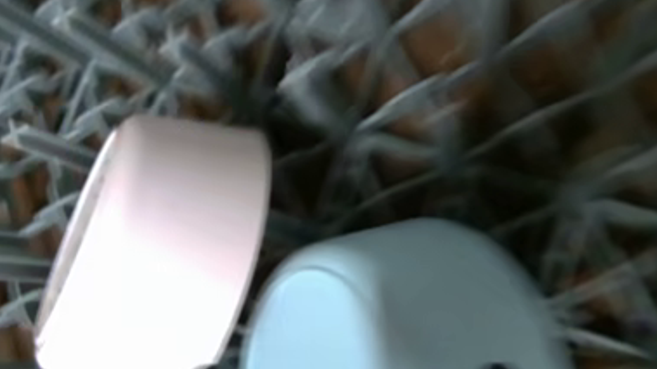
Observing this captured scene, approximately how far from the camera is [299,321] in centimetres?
18.0

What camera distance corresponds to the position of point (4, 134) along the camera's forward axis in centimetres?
32.0

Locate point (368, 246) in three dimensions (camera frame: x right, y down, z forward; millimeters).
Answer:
(13, 20, 178)

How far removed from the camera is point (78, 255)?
0.173 metres

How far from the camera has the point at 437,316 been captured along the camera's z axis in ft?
0.531

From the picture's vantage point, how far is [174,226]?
0.175 metres

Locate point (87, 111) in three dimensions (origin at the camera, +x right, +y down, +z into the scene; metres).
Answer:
(-0.130, -0.039, 0.309)

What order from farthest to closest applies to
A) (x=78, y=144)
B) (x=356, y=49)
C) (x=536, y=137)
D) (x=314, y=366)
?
(x=78, y=144) → (x=356, y=49) → (x=536, y=137) → (x=314, y=366)

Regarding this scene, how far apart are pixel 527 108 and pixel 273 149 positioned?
0.123 metres

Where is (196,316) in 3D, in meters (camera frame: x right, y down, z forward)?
(-0.040, 0.041, 0.174)

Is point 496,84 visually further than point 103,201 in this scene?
Yes

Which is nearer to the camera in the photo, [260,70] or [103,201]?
[103,201]

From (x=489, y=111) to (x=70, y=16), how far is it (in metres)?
0.186

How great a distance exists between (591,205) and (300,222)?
0.130 meters

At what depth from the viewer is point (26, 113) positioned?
1.049 ft

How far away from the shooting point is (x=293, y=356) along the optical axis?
0.591 ft

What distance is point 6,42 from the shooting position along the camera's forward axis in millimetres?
329

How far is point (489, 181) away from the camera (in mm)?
251

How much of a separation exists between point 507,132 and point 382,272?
0.115 metres

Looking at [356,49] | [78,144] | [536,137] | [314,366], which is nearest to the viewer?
[314,366]

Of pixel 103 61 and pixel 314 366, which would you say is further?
pixel 103 61

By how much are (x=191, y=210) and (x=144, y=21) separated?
0.171m

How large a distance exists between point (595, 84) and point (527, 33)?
0.039 meters
